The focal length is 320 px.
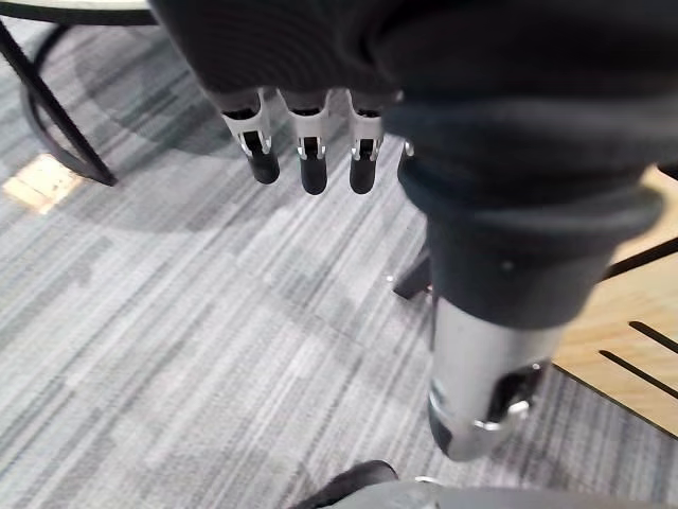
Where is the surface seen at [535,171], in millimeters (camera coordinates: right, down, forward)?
(36, -18, 61)

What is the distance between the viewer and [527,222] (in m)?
0.066

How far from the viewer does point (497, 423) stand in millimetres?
98

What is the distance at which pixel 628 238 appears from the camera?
0.063 m

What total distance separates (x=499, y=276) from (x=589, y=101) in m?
0.042

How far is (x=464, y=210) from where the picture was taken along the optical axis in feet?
0.218

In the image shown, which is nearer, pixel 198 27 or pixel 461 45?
pixel 461 45

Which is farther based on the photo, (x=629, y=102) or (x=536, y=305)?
(x=536, y=305)

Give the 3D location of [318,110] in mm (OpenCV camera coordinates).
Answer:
(-13, -67, 141)

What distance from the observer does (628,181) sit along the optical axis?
2.39 inches

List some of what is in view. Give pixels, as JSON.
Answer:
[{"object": "grey floor", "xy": [159, 318]}]

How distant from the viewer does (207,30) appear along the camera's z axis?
0.061 m

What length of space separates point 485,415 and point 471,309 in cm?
3.7

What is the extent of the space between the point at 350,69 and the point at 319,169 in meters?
0.163

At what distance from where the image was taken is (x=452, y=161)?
6.4cm

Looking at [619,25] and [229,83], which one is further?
[229,83]

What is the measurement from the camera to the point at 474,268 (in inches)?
2.94

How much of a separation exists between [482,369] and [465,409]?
0.017 metres
